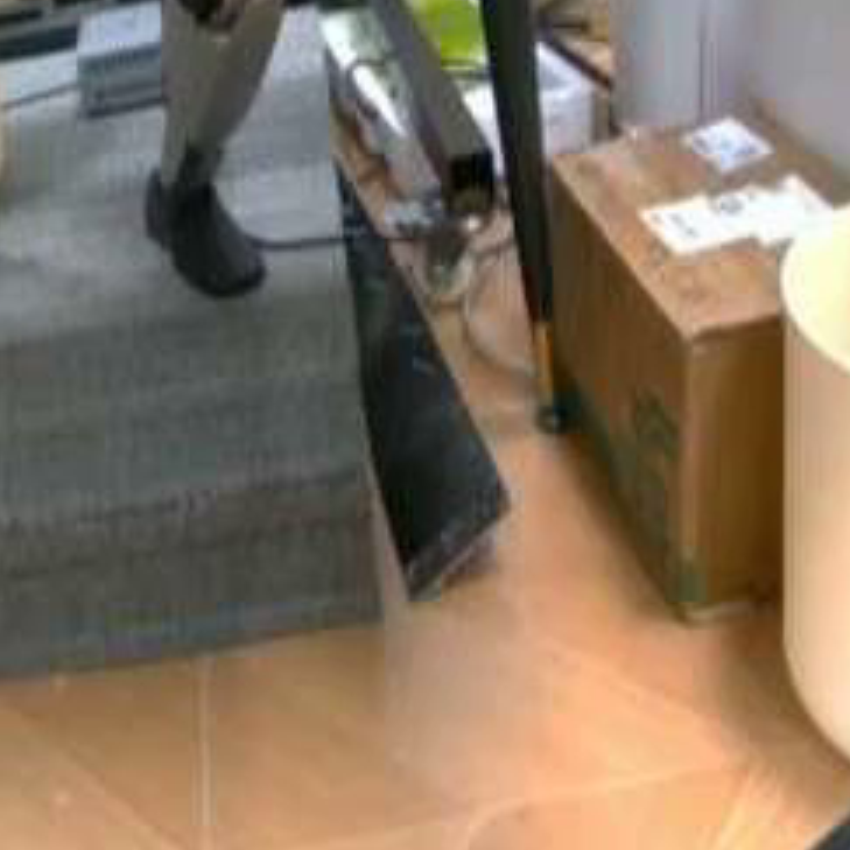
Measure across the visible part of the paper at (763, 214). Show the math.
True size ~ 13.7 cm
Edges: (660, 235), (824, 202)
Size in pixels = sqrt((824 - 660)**2 + (235 - 202)**2) = 167 px
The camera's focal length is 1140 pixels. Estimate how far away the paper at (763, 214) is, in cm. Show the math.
Distance from the camera = focal length * true size / size in pixels = 1140 * 13.7 / 167 = 93.5 cm
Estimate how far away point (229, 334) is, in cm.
107.0
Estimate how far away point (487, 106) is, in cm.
152.1
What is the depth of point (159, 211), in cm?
120.0
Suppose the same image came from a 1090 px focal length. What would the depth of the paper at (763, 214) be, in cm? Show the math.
Distance from the camera = focal length * true size / size in pixels = 1090 * 13.7 / 167 = 89.4 cm
